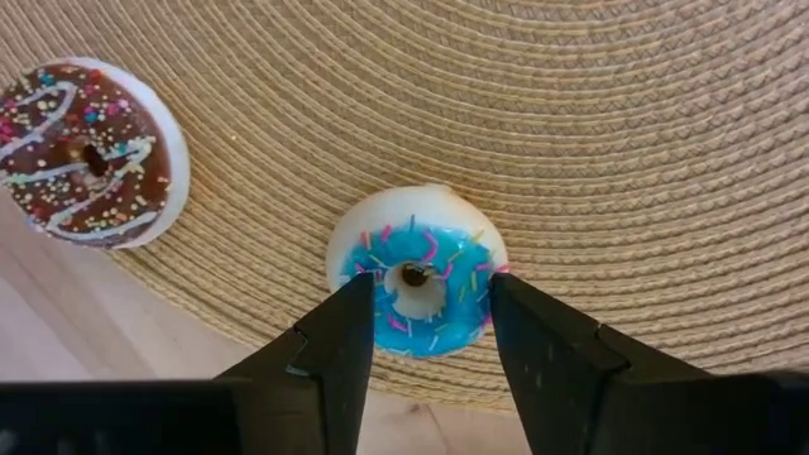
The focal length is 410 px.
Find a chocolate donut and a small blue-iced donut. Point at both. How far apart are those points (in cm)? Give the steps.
Chocolate donut: pixel (94, 151), depth ≈ 10.6 cm
Small blue-iced donut: pixel (413, 235), depth ≈ 9.9 cm
Offset in the image plane ≈ 8.5 cm
Depth offset = 10.6 - 9.9 = 0.7 cm
Straight-line distance = sqrt(offset in the image plane^2 + depth offset^2) = sqrt(8.5^2 + 0.7^2) = 8.5 cm
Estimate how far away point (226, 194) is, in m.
0.117
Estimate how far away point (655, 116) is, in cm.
9.8
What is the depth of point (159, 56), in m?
0.106
